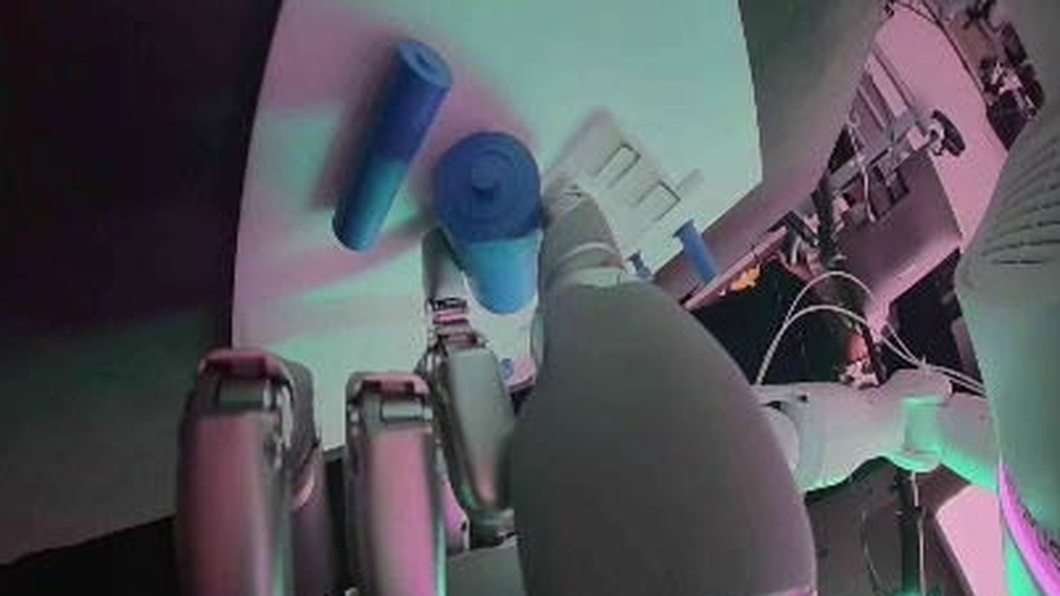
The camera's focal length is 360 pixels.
Measure longest side of the blue cylinder at [417, 80].
A) 47 mm
B) 138 mm
C) 67 mm
D) 96 mm
A
depth of the blue cylinder at [417, 80]
A) 123 mm
B) 18 mm
C) 35 mm
D) 65 mm
D
